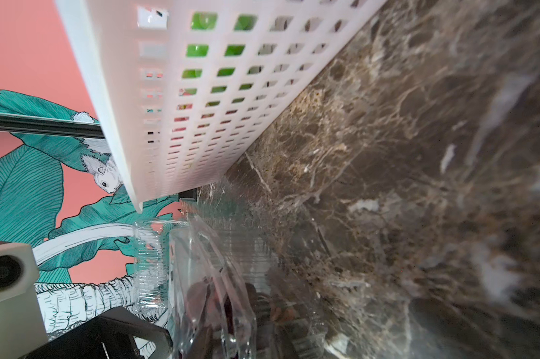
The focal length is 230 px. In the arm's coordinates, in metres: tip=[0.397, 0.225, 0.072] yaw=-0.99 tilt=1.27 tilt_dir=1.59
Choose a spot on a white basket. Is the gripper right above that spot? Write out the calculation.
White basket: pixel (175, 147)
Going straight down, the gripper lands at: (346, 318)
Offset right in the picture ≈ -0.054 m
Offset up in the picture ≈ 0.088 m
Picture right, in the arm's axes = (cos(yaw), sin(yaw)) = (cos(-0.99), sin(-0.99)) = (0.549, -0.836)
Picture up, in the arm's axes = (-sin(yaw), cos(yaw)) = (0.836, 0.549)
Move = offset right × picture right + offset up × picture up = -0.054 × (0.549, -0.836) + 0.088 × (0.836, 0.549) = (0.044, 0.093) m
Goal = tip + move = (0.397, 0.225) + (0.044, 0.093) = (0.441, 0.318) m
Distance to move = √(0.044² + 0.093²) = 0.103 m
Lined up (within 0.02 m)? 0.103 ≥ 0.02, so no
